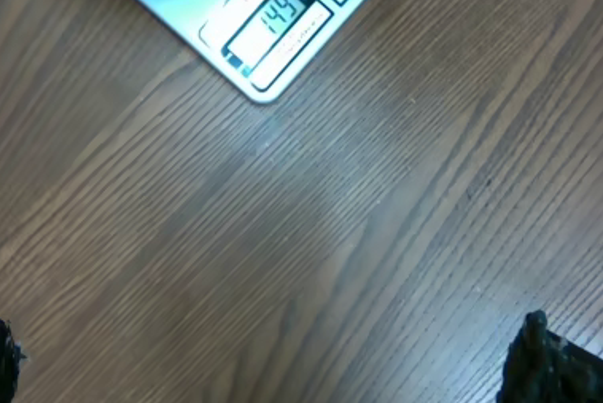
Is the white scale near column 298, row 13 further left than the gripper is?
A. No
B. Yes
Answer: A
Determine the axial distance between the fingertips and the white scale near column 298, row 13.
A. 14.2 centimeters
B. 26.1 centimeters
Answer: B
